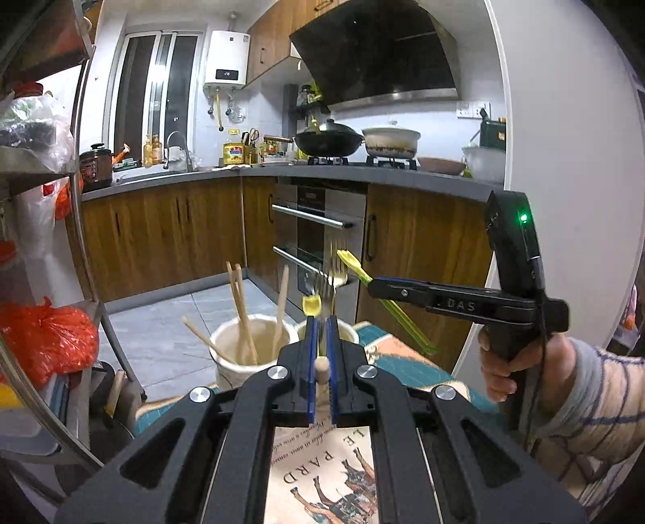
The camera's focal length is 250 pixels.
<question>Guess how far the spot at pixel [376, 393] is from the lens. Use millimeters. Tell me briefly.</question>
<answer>Estimated at 69 millimeters.</answer>
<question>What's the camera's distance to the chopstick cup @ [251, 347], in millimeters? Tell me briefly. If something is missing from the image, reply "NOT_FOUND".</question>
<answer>Somewhere near 243 millimeters.</answer>
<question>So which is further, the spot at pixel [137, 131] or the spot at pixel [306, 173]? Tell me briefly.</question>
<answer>Looks like the spot at pixel [137, 131].</answer>
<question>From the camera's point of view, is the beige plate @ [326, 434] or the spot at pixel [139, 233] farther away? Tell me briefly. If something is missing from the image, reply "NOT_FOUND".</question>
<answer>NOT_FOUND</answer>
